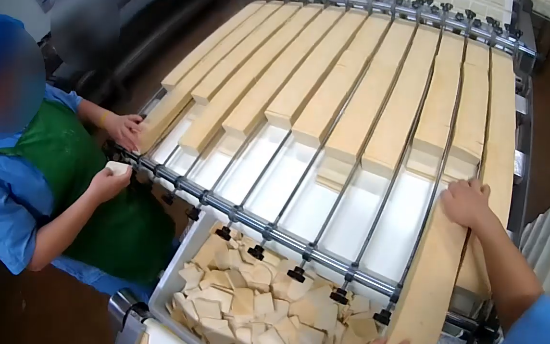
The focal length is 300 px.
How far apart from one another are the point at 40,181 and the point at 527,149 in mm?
1229

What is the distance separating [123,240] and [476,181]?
1.00 m

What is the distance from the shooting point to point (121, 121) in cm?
80.0

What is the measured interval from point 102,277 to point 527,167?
1.30m

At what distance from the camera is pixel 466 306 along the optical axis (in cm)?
45.9

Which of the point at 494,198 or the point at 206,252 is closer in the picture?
the point at 494,198

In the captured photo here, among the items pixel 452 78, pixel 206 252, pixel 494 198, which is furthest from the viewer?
pixel 206 252

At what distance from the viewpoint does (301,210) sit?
64.3 centimetres

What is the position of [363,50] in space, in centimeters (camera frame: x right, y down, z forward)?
(25.7, -36.7, 80.2)

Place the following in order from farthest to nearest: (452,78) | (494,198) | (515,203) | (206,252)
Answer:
(206,252) → (452,78) → (515,203) → (494,198)

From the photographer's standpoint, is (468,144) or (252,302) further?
(252,302)

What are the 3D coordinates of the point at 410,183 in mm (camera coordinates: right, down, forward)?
(297, 22, 603)

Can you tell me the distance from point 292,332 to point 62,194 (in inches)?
27.29

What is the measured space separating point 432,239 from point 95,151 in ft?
3.01

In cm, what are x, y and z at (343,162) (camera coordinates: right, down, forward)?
(15.2, -2.1, 64.6)

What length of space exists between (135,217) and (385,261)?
2.500 feet

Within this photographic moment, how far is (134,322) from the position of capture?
2.038 ft

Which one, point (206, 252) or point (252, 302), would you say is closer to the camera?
point (252, 302)

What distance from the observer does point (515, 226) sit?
0.49 metres

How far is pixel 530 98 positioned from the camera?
2.023ft

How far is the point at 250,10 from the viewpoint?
1.11 meters

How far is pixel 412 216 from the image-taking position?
1.864ft

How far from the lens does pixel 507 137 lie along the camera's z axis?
54.1 centimetres
